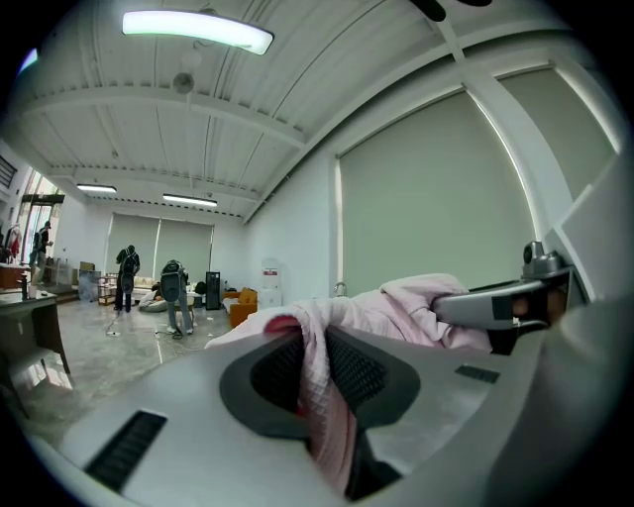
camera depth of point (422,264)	92.4cm
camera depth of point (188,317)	194.8cm
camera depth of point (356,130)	130.4cm
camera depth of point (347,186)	157.0cm
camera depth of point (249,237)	420.6cm
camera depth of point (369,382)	5.8cm
